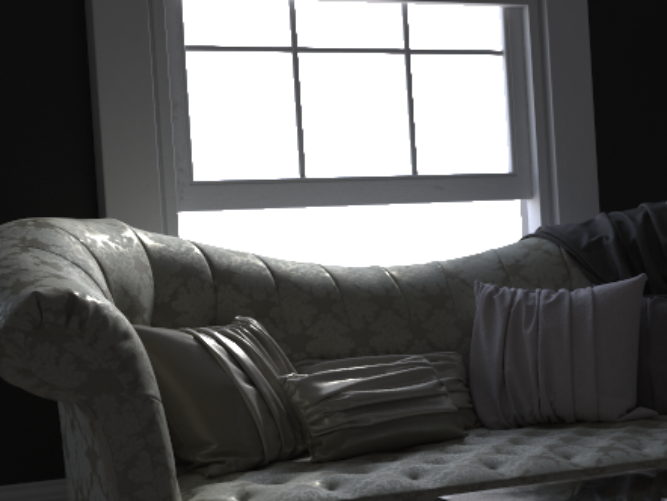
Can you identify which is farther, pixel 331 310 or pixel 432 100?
pixel 432 100

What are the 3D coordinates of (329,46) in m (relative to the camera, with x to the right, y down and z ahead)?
(-0.01, -0.72, 4.79)

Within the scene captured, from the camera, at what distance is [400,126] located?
16.0ft

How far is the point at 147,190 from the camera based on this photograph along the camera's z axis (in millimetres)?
4432

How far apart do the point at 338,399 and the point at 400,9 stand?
1906 millimetres

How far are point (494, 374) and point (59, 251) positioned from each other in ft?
4.48

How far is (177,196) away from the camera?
455 cm

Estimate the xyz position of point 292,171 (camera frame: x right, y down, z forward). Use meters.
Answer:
(-0.14, -0.28, 4.72)

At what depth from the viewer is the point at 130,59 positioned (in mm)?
4433

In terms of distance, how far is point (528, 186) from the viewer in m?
5.00

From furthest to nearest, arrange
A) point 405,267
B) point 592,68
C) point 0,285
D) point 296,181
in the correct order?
point 592,68 → point 296,181 → point 405,267 → point 0,285

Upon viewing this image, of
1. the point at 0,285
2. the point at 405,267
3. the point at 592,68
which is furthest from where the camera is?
the point at 592,68

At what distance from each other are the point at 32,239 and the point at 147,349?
0.41m

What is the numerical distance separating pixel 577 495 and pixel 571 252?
2410 millimetres

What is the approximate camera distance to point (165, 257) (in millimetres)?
3850

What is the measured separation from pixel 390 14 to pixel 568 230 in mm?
1058

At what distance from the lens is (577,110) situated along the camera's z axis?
499 centimetres

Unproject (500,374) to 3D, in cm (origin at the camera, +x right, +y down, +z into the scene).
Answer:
(50, 37, 394)

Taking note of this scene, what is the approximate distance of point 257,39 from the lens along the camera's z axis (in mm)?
4695

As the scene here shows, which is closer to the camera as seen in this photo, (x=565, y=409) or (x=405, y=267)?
(x=565, y=409)

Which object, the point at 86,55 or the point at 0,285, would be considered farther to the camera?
the point at 86,55

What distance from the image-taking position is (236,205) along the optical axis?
4.61 m

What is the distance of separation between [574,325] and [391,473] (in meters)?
0.98
